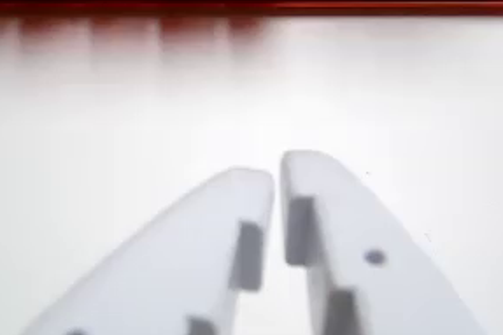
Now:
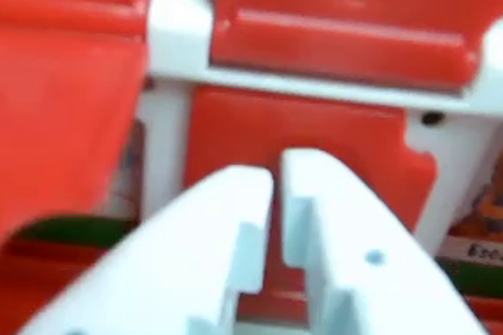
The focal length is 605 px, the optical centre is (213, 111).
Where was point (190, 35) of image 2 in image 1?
out of view
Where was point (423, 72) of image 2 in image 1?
out of view
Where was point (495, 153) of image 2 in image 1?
out of view
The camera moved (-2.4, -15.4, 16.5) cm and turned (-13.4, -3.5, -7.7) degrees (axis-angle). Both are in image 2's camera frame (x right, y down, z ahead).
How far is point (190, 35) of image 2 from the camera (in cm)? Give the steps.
Same point in image 1: out of view, so can't triangulate
Depth by eye ≈ 5.6 cm
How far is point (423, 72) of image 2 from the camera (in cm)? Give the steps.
Same point in image 1: out of view, so can't triangulate
Depth by eye ≈ 5.6 cm
